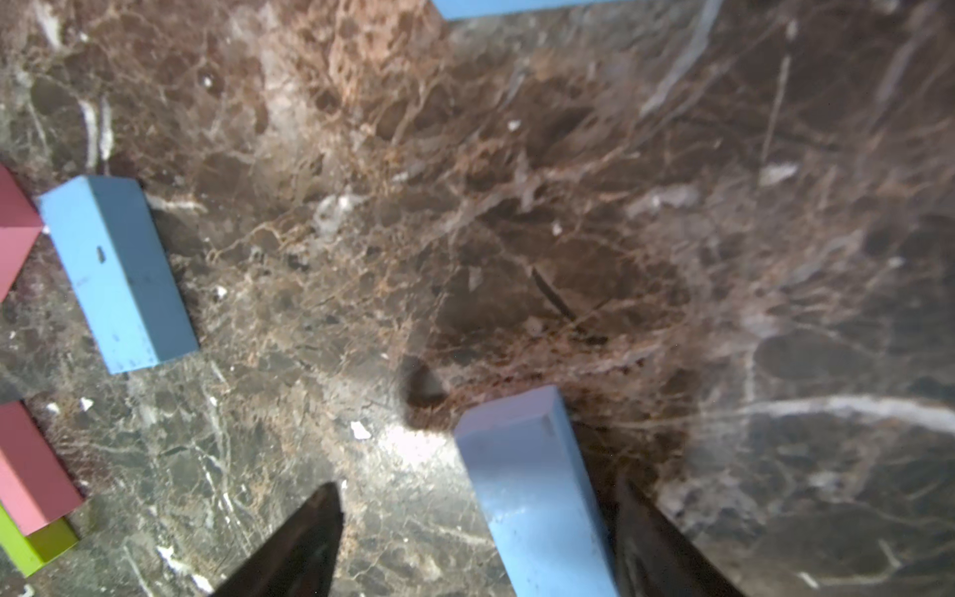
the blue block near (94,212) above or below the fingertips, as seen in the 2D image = above
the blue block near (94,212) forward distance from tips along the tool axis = 4cm
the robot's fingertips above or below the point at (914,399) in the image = below
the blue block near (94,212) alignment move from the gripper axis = left 12cm, up 7cm
